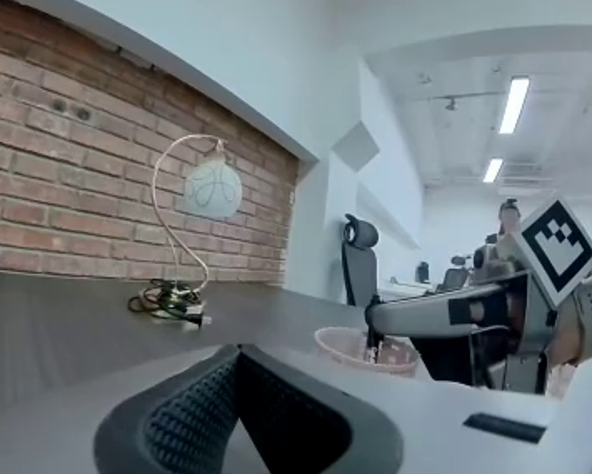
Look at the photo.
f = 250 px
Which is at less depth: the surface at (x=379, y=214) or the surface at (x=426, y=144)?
The surface at (x=379, y=214).
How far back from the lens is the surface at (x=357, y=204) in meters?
2.41 metres.
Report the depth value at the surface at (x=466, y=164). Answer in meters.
5.13 metres.
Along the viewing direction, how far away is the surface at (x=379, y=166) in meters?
2.43 metres.
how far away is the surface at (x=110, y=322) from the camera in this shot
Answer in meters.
0.34 metres.
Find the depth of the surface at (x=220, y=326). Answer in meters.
0.47 metres.
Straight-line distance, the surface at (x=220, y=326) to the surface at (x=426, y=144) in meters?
5.09 metres.
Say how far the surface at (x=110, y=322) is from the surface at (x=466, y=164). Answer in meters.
6.51 metres.
